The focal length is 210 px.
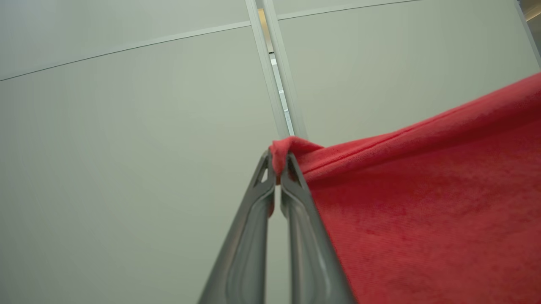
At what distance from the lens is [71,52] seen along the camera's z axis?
614 millimetres

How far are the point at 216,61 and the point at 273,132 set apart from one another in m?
0.29

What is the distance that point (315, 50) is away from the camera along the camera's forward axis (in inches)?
26.92

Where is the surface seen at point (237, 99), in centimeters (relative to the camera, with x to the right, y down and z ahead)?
(-10.2, -14.1, 64.4)

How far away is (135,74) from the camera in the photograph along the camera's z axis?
63.4 cm

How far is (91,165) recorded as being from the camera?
594 mm

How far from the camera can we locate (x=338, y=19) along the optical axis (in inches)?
27.65

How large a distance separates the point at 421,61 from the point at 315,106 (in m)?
0.42

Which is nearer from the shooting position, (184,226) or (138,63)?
(184,226)

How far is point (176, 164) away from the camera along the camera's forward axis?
1.999 ft

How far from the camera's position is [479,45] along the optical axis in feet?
2.38

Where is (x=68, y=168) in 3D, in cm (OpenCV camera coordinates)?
(-60.4, 7.3, 58.8)

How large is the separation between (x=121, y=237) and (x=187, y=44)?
24.38 inches

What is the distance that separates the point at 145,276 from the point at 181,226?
0.561 ft

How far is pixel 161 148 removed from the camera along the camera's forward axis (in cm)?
61.2

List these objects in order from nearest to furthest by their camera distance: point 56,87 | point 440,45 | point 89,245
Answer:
point 89,245 → point 56,87 → point 440,45

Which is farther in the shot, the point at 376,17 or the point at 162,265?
the point at 376,17

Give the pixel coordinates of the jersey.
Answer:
[422, 210]
